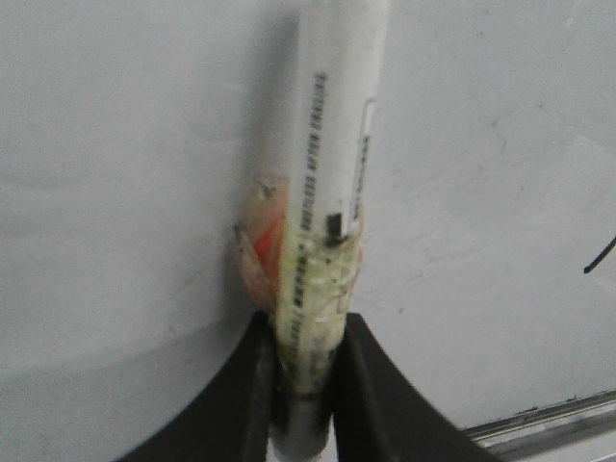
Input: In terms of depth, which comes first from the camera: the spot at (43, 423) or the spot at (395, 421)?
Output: The spot at (395, 421)
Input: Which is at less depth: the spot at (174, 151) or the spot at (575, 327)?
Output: The spot at (174, 151)
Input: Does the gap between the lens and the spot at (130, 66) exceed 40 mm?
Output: Yes
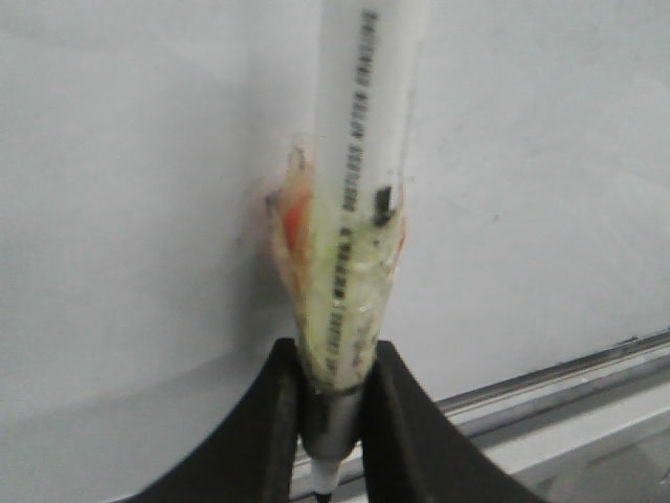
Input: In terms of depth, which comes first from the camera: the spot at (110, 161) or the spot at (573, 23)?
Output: The spot at (110, 161)
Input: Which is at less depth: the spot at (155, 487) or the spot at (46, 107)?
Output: The spot at (155, 487)
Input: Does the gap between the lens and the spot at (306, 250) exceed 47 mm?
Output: Yes
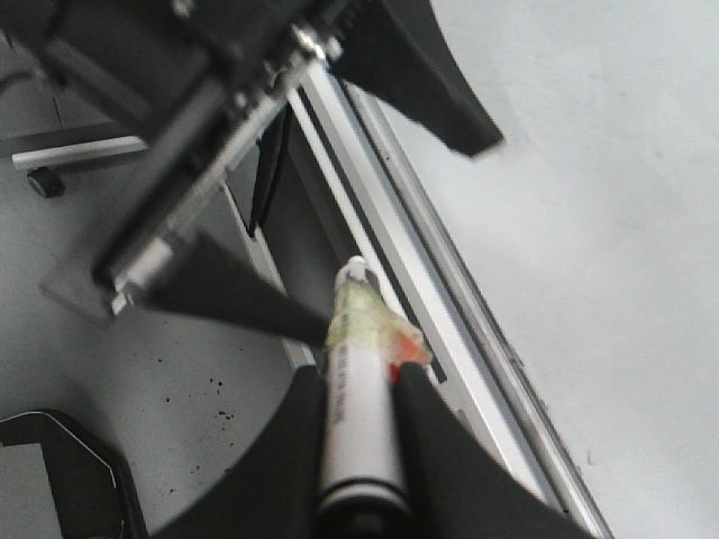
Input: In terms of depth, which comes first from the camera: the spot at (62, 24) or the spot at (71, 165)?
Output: The spot at (62, 24)
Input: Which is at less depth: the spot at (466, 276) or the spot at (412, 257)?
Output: The spot at (466, 276)
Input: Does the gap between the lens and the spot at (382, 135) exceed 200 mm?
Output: Yes
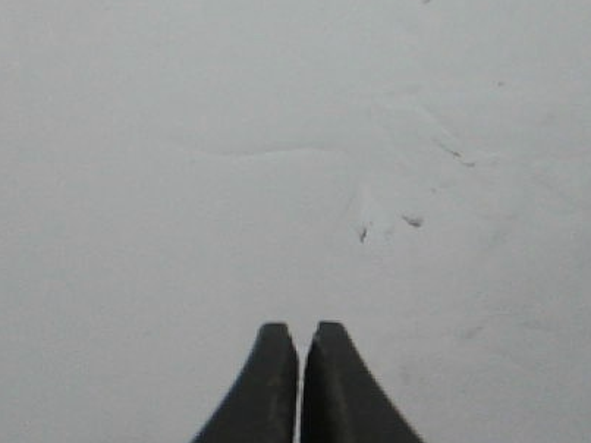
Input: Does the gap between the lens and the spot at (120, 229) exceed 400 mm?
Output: No
